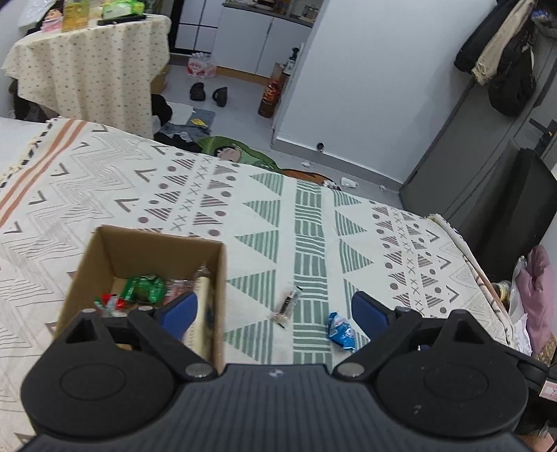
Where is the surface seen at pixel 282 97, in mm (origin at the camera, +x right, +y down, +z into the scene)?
(50, -888, 1549)

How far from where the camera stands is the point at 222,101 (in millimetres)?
1677

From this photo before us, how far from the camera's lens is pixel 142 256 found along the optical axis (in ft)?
0.893

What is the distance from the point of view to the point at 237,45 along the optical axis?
197.9 cm

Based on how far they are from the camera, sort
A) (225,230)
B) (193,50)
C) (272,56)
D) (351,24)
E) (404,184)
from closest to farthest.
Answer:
1. (225,230)
2. (351,24)
3. (404,184)
4. (272,56)
5. (193,50)

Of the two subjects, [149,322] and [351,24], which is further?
[351,24]

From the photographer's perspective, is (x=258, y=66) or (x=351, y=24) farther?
(x=258, y=66)

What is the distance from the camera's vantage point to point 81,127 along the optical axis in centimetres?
45.5

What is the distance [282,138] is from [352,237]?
3.741ft

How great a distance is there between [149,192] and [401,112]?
1.392 m

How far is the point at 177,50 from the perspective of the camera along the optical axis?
2383 millimetres

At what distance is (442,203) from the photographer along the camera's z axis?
1.206 m

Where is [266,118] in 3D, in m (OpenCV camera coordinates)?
(-0.056, -0.819, 1.745)

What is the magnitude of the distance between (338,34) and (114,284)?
1.351 metres

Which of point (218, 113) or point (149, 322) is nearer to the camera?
point (149, 322)

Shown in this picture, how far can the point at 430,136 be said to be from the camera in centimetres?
131.6

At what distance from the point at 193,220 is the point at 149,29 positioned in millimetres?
623

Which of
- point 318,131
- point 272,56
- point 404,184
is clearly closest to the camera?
point 318,131

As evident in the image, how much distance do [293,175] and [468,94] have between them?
1.183 meters

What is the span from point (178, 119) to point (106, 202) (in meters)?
1.282

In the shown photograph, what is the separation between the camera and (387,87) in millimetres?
1145

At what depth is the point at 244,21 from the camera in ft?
5.861

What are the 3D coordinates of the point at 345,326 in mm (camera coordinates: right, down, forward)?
(95, 126, 320)
